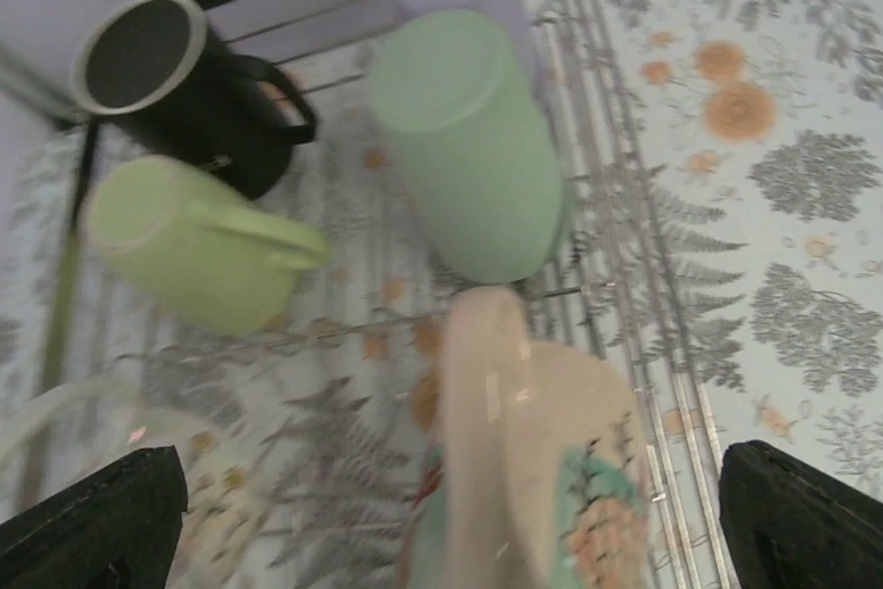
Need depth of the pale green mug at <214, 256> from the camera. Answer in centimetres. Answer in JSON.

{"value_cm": 30.2}

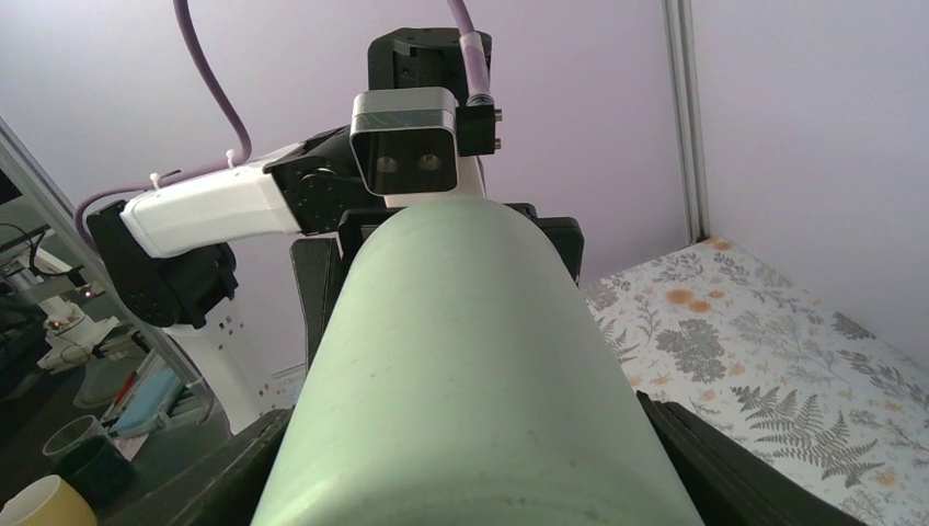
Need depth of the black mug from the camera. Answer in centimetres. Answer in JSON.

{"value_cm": 75.2}

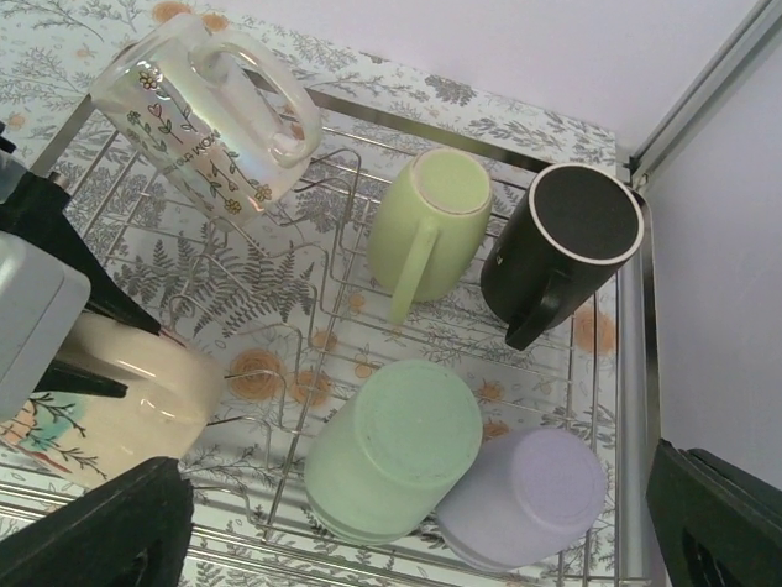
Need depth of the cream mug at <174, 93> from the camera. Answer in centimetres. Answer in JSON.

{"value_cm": 31.2}

